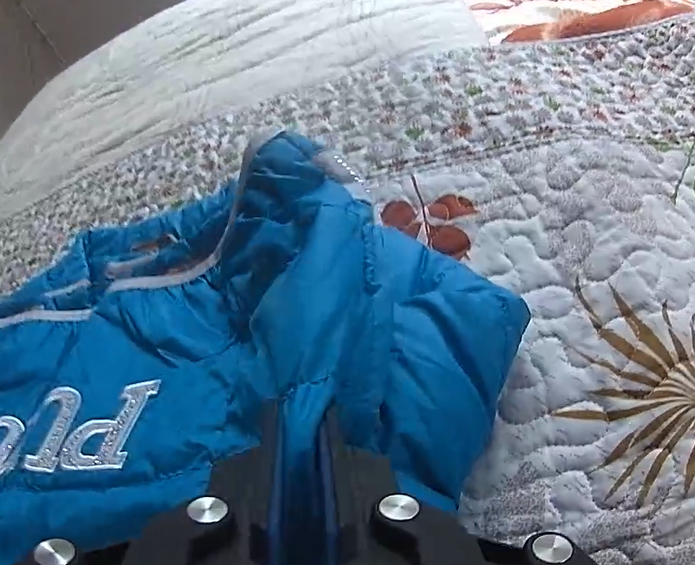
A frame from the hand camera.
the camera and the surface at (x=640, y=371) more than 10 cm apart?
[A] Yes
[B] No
[A] Yes
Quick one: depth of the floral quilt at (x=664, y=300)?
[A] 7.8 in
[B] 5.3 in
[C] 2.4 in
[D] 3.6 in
[A] 7.8 in
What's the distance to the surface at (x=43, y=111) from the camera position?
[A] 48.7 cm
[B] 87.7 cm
[B] 87.7 cm
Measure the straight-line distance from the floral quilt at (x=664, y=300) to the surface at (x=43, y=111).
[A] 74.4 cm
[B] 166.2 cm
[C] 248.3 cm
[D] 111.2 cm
[D] 111.2 cm
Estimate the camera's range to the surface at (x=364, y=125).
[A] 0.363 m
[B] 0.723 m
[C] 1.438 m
[A] 0.363 m
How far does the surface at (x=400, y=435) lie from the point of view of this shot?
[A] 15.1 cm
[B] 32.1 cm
[A] 15.1 cm
